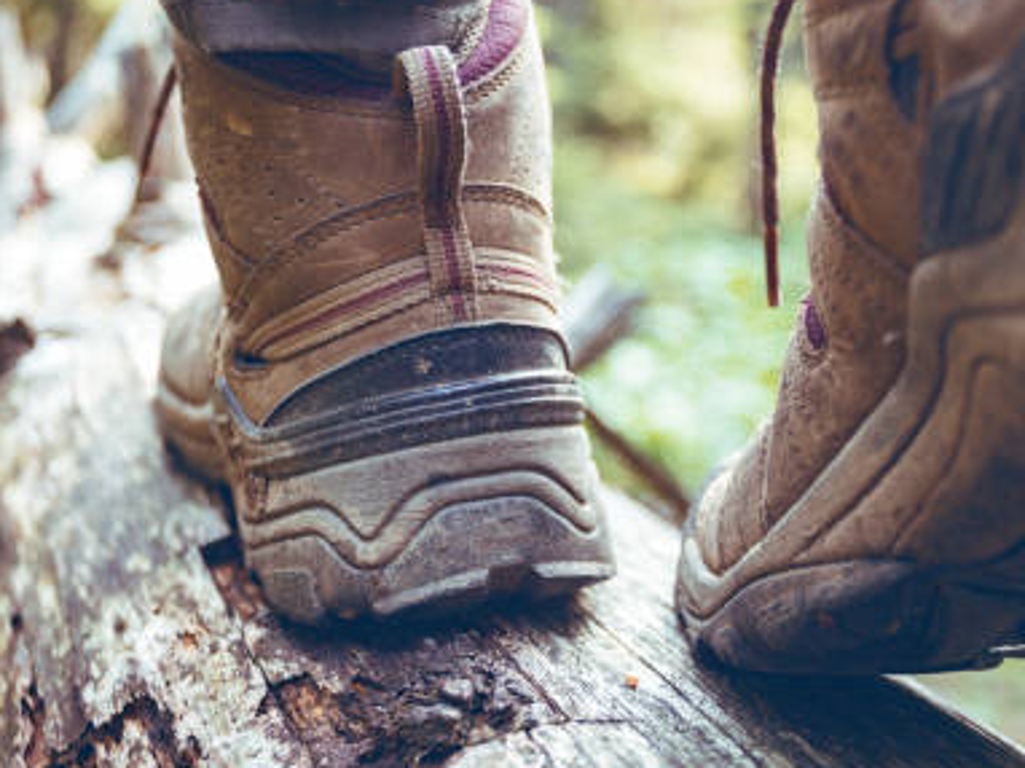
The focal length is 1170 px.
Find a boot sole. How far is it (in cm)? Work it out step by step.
Position in the image: (425, 484)
Edges: (240, 522), (588, 452)
Size in pixels = sqrt((588 - 240)^2 + (522 - 452)^2) = 355 px
Physical size: about 8.2 cm
Distance from the camera = focal length * physical size / size in pixels = 1170 * 8.2 / 355 = 27.0 cm
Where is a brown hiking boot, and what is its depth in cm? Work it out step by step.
Position in the image: (385, 331)
Edges: (358, 84), (411, 610)
Size in pixels = sqrt((411 - 358)^2 + (610 - 84)^2) = 529 px
Physical size: about 12.8 cm
Distance from the camera = focal length * physical size / size in pixels = 1170 * 12.8 / 529 = 28.3 cm
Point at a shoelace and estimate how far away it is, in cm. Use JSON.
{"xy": [768, 76], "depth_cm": 26.5}
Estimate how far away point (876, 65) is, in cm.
20.4
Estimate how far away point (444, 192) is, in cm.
27.8
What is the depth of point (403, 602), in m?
0.26
